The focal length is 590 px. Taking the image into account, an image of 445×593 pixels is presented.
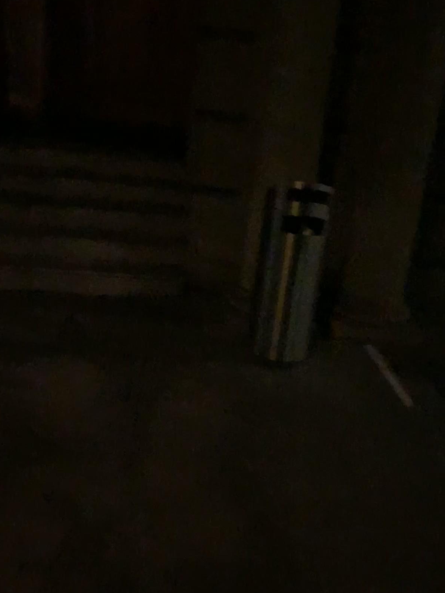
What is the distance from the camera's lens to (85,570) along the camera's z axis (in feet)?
6.24

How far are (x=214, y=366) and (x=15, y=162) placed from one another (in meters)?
2.71

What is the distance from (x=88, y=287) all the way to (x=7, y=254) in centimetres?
66

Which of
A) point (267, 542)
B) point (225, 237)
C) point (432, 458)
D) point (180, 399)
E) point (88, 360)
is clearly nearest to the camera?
point (267, 542)

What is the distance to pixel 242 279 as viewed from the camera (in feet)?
13.2

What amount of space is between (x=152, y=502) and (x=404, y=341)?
221cm

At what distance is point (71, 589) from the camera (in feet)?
5.99

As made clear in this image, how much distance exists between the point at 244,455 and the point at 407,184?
77.3 inches

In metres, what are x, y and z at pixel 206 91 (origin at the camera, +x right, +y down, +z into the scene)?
(-0.11, -1.36, 3.88)

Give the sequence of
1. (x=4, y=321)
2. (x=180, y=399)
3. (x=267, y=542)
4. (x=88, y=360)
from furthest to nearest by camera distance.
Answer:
(x=4, y=321) → (x=88, y=360) → (x=180, y=399) → (x=267, y=542)

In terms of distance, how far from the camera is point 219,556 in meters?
2.00

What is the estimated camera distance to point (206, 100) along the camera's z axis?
3910 millimetres

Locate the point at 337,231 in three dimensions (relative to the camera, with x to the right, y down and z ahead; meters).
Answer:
(0.80, -0.45, 4.09)

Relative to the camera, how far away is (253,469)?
2448mm

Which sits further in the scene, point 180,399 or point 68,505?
point 180,399

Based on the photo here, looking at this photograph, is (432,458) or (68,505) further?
(432,458)

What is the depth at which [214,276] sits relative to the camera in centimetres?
435

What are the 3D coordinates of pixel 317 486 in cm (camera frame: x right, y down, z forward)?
(38, 76, 239)

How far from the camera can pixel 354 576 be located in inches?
77.5

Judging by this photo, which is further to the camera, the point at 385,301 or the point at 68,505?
the point at 385,301

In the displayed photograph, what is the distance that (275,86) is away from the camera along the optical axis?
332 cm

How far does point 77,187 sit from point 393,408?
3.01 metres

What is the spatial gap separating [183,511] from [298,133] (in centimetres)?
216
